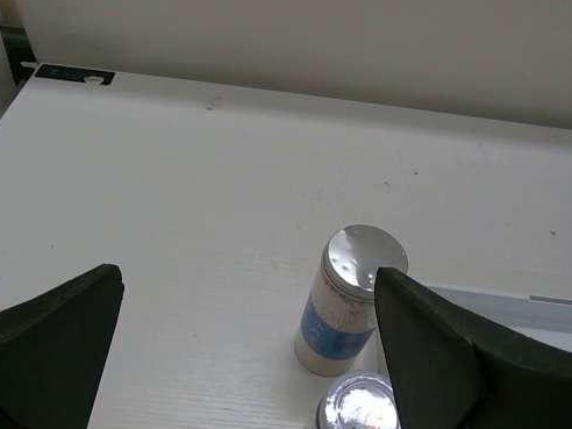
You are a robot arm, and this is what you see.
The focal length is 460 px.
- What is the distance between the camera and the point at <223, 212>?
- 20.4 in.
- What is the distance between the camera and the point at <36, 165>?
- 20.8 in.
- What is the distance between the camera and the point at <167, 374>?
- 15.4 in.
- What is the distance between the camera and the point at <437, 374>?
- 3.8 in.
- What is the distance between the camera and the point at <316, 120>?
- 25.4 in.
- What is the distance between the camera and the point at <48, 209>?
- 19.3 in.
